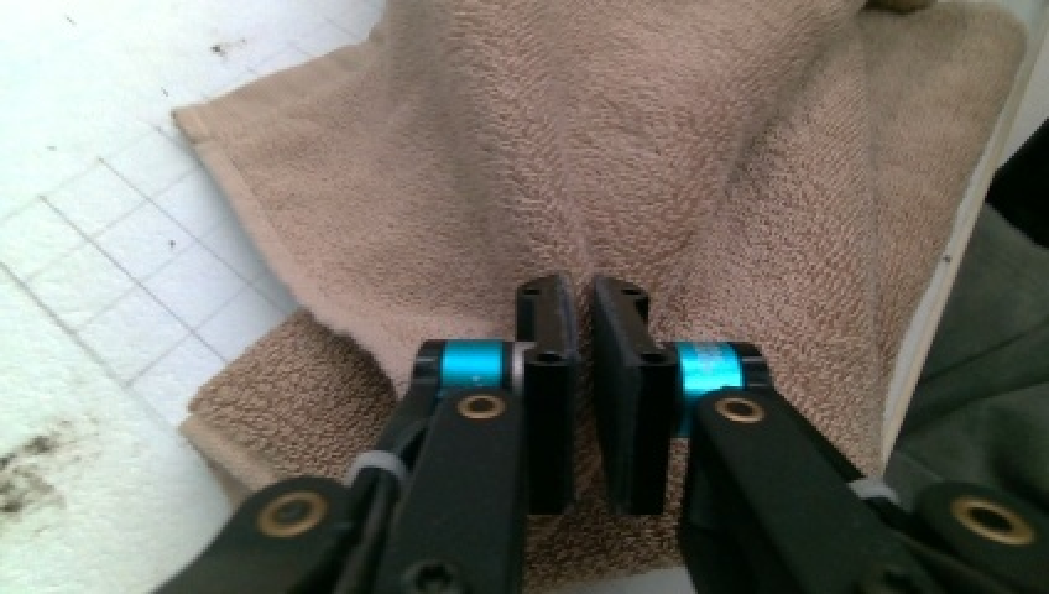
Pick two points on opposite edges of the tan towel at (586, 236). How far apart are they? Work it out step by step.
Actual size ≈ 21.3 cm
Opposite edges: (262, 245), (949, 226)
Size in the image = √((949 - 262)² + (245 - 226)²) = 687 px
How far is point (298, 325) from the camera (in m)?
0.135
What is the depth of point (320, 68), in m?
0.196
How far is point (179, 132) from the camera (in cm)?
17.9
